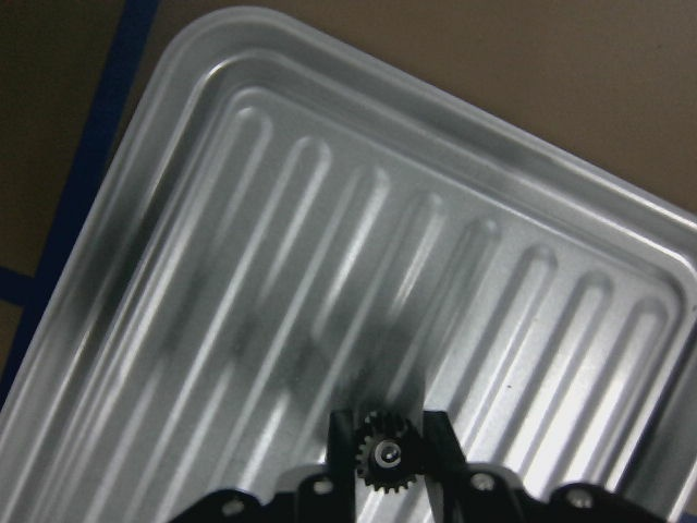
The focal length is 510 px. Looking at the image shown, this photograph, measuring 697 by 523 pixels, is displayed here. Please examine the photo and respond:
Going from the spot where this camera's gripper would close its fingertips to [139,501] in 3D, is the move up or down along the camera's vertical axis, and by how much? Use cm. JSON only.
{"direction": "down", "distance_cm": 1.9}

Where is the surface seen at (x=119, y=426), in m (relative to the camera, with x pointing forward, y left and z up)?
(0.159, 0.073, -0.052)

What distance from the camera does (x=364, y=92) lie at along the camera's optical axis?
0.158 m

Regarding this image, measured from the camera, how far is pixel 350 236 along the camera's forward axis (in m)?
0.160

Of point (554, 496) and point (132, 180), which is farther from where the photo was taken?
point (132, 180)

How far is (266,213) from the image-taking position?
6.26 inches

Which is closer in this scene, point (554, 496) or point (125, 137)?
point (554, 496)

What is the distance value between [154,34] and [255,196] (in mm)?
60

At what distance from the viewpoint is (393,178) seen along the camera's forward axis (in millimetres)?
159

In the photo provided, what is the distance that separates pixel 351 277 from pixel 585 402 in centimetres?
8.5

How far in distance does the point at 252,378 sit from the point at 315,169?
6.9 cm

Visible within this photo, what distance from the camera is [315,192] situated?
15.9 centimetres

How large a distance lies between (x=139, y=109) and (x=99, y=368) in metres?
0.081

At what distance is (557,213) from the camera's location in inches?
6.33

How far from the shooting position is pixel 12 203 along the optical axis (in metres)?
0.159

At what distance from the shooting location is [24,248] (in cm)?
15.9

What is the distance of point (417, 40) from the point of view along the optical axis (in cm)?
16.1

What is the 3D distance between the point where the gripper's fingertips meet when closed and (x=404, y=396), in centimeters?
1.6

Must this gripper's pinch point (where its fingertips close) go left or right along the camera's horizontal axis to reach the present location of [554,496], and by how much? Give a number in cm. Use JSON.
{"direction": "right", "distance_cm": 3.0}

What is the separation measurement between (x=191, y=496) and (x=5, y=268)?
9.3 cm

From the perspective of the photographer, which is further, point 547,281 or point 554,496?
point 547,281

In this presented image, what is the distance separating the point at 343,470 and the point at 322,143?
0.312 feet

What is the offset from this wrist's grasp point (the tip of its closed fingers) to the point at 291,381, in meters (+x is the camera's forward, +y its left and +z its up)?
(0.000, 0.031, 0.020)

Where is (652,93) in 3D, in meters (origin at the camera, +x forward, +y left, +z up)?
(0.163, -0.098, 0.055)

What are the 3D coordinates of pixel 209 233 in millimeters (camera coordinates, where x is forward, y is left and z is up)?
(159, 44, 9)
